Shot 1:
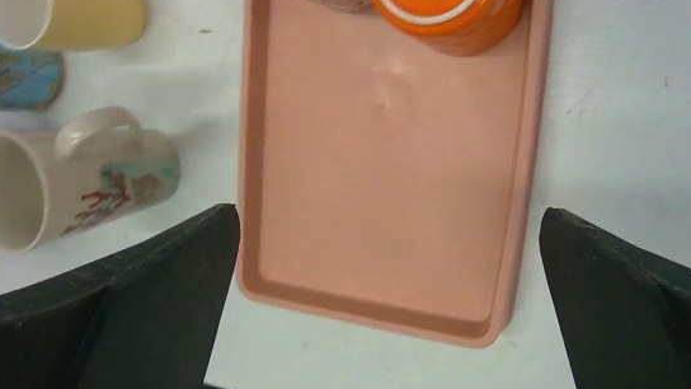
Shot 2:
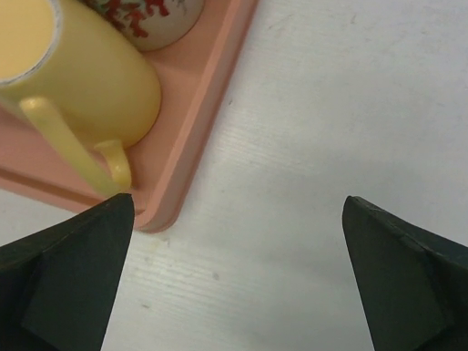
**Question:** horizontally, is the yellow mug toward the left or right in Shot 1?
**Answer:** left

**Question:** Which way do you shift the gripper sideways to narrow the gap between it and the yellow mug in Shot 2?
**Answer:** left

